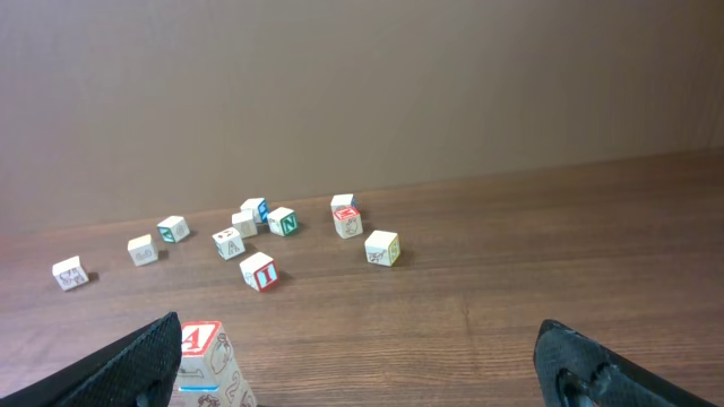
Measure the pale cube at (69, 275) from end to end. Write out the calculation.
True size ~ 3.7 cm
Edges: (64, 261), (74, 286)
Apparent size = sqrt((74 - 64)**2 + (286 - 261)**2) = 27 px
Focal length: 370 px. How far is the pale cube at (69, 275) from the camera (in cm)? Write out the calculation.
Depth = focal length * true size / apparent size = 370 * 3.7 / 27 = 50.7 cm
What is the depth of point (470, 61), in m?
0.54
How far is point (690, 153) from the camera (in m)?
0.58
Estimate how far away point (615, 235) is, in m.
0.42
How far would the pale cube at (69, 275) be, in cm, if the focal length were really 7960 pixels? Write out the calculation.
Depth = focal length * true size / apparent size = 7960 * 3.7 / 27 = 1090.8 cm
